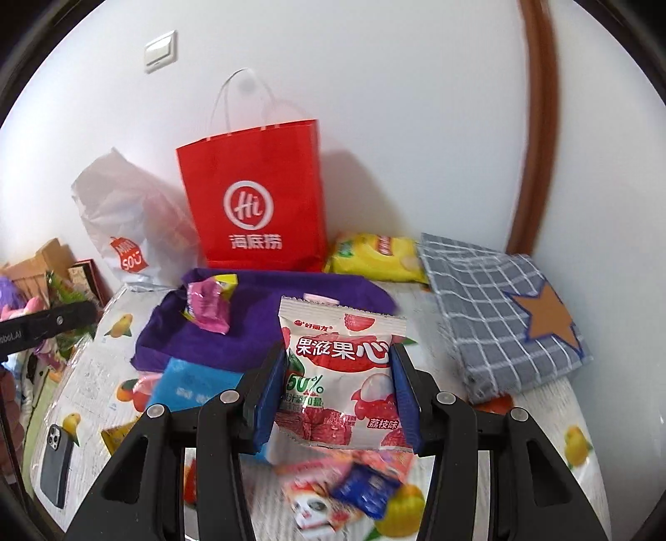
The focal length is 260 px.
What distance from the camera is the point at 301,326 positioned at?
0.385ft

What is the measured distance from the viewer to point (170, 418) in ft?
0.209

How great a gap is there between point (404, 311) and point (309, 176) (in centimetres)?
24.8

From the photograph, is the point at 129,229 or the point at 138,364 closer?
the point at 138,364

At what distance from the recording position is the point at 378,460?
20.8 centimetres

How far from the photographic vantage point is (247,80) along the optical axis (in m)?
0.343

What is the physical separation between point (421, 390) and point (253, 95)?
20.19 inches

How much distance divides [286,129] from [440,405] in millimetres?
341

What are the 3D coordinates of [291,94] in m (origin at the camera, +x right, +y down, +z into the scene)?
(-0.084, -0.343, 0.368)

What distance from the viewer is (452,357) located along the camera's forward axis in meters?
0.318

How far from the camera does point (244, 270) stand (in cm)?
43.5

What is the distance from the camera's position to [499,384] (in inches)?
9.80

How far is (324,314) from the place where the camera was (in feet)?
0.406

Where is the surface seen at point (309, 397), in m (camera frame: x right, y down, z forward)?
(-0.012, 0.046, 0.097)

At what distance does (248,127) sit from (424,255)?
0.404m

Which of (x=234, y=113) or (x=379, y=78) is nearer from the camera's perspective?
(x=379, y=78)

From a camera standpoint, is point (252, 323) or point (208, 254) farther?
point (208, 254)

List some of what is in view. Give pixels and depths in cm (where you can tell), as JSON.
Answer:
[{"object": "yellow chip bag", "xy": [375, 256], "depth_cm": 44.7}, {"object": "folded grey checked bin", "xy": [500, 312], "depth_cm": 35.5}, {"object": "phone", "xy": [56, 462]}, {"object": "pink snack pack", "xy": [208, 310], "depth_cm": 34.1}, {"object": "blue pack", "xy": [192, 385], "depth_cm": 22.6}]
